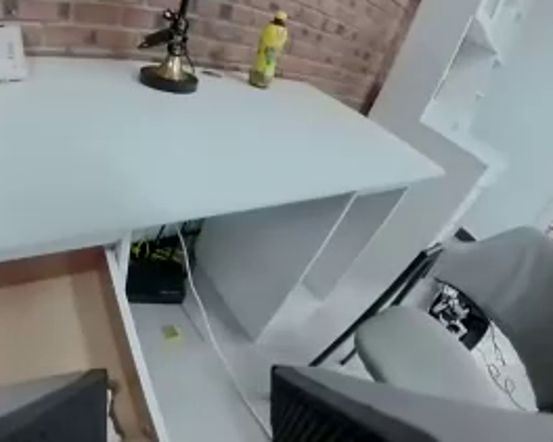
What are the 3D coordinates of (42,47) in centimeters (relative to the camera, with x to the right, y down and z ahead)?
(-51.3, -41.0, 53.8)

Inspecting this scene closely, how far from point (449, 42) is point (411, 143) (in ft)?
1.573

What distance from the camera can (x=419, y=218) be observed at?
1502 millimetres

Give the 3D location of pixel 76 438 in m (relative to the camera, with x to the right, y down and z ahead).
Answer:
(-0.052, 0.062, 0.065)

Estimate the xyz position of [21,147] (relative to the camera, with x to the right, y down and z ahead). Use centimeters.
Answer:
(-29.4, -8.9, 28.9)

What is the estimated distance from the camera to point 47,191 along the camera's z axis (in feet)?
0.848

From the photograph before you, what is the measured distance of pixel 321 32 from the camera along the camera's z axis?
1.105 meters

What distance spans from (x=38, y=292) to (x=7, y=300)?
0.162 ft

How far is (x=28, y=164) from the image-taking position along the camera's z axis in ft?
0.899

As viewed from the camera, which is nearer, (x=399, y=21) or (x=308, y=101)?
(x=308, y=101)

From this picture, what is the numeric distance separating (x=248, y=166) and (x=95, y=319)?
0.331 metres

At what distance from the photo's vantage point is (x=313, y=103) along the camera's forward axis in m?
0.938

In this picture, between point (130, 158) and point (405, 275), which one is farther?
point (405, 275)

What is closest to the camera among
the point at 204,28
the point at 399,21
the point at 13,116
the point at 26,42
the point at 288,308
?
the point at 13,116

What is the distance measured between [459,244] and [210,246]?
0.786 metres

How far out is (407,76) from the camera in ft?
4.636

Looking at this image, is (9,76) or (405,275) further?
(405,275)

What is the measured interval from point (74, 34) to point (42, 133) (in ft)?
1.444

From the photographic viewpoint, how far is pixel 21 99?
0.368 meters

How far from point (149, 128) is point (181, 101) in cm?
16.4

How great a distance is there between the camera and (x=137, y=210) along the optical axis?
0.294 meters

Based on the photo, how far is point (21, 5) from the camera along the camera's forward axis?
17.70 inches

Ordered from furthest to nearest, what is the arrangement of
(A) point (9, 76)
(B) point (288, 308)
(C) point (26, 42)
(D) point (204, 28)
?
(B) point (288, 308), (D) point (204, 28), (C) point (26, 42), (A) point (9, 76)
